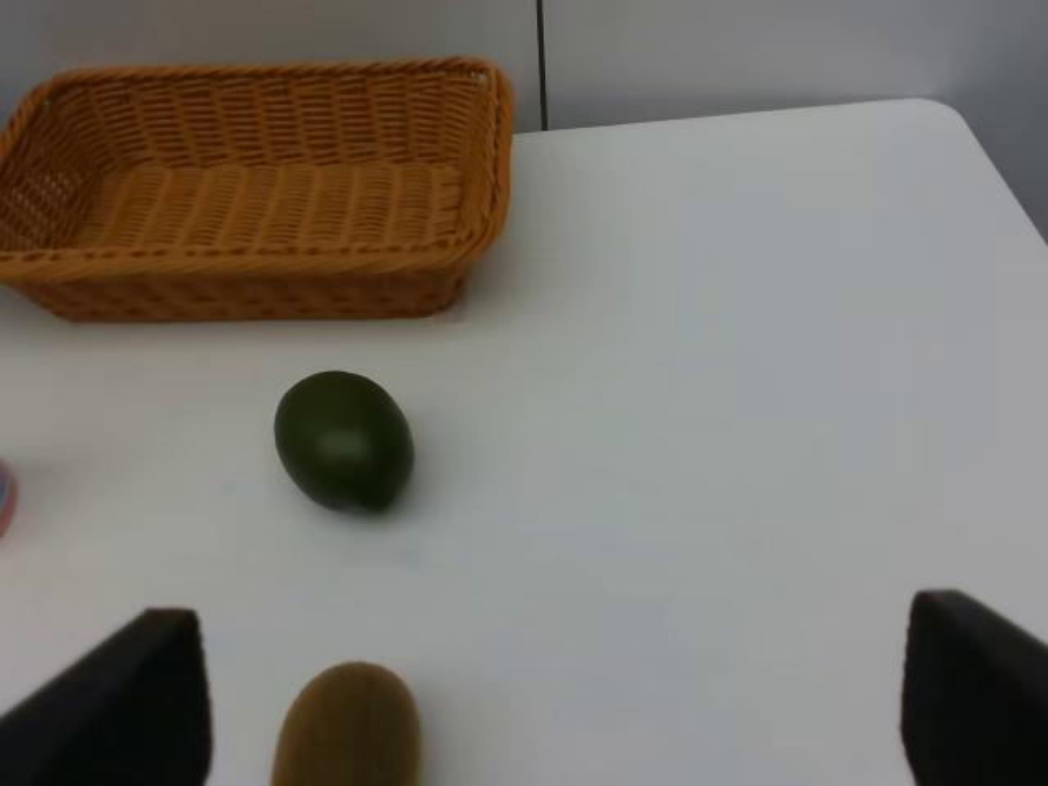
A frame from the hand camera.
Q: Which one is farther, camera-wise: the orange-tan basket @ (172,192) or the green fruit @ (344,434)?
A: the orange-tan basket
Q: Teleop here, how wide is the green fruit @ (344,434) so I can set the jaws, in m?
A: 0.060 meters
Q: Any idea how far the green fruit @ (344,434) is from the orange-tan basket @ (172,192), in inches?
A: 12.4 inches
